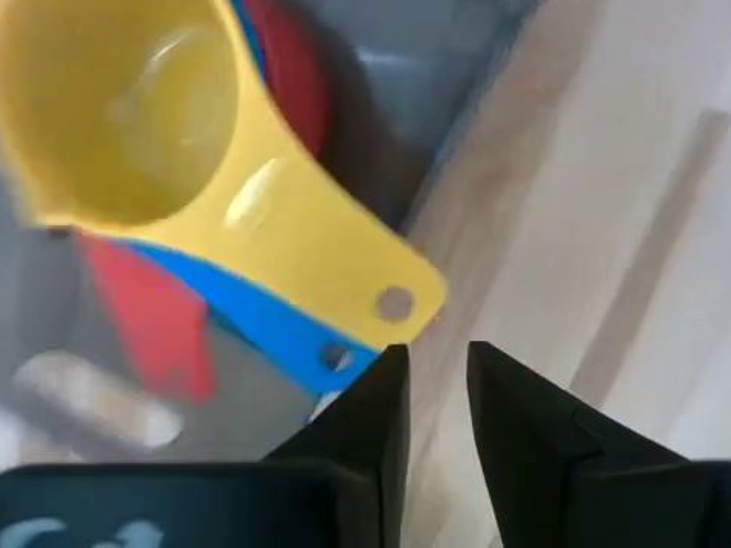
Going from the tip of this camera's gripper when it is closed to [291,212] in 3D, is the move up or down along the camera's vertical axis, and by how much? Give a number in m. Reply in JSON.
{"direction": "up", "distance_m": 0.036}

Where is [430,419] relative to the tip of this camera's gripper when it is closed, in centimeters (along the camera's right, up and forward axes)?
(1.3, -4.3, 10.5)

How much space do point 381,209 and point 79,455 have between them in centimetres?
21.9

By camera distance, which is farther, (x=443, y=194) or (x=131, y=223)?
(x=443, y=194)

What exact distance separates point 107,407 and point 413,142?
0.672 ft

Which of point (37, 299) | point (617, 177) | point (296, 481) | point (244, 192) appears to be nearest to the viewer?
point (296, 481)

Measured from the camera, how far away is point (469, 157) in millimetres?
180

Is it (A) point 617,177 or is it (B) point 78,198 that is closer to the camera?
(B) point 78,198

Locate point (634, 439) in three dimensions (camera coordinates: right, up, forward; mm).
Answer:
(35, -21, 61)

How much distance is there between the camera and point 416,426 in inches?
8.51

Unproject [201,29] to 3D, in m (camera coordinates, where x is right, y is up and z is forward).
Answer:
(-0.047, 0.070, 0.144)

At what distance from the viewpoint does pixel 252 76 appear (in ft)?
0.385

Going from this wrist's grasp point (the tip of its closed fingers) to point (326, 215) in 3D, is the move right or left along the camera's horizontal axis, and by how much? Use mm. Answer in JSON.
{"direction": "left", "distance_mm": 26}

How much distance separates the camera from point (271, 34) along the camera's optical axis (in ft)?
0.481

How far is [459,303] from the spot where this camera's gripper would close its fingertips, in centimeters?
9.0

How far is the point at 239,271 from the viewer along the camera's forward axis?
13.1 cm

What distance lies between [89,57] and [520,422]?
15.2 cm

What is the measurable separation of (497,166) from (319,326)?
0.298 ft

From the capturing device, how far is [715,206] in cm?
16.4

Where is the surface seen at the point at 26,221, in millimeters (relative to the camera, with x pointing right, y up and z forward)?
(-159, 25, 238)

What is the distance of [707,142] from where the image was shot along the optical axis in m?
0.159

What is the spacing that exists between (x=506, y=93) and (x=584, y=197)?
0.046 meters

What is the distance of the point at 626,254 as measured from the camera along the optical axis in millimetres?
176

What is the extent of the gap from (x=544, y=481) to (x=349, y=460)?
0.088ft

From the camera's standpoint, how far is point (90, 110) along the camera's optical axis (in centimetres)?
15.2

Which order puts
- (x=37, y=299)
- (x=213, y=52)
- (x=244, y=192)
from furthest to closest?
(x=37, y=299) → (x=213, y=52) → (x=244, y=192)

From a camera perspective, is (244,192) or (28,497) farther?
(244,192)
